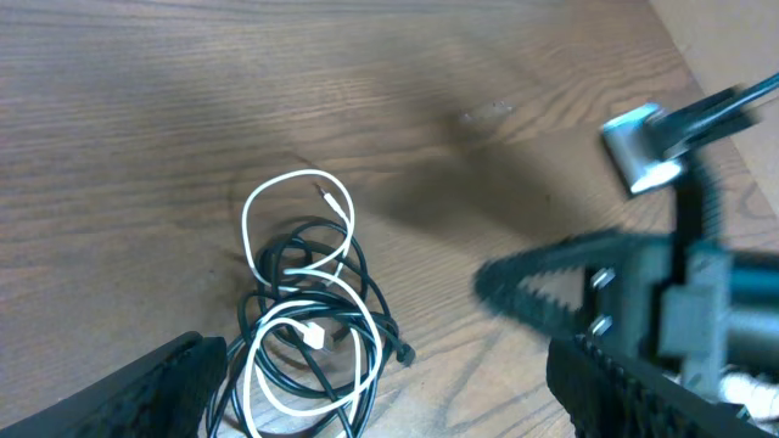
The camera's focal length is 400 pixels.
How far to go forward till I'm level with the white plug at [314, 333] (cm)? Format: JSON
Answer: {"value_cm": 16.8}
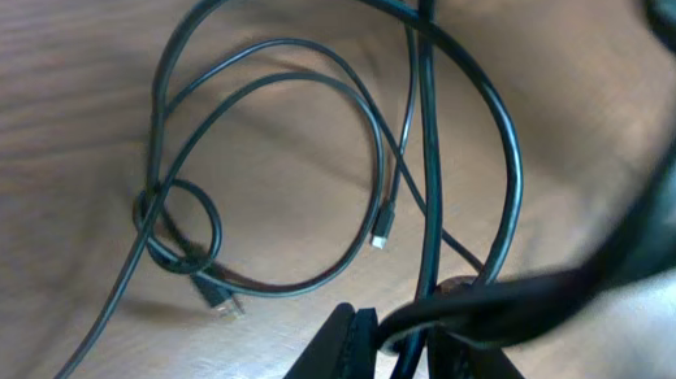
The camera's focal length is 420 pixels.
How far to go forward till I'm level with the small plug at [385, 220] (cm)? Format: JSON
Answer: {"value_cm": 17.7}
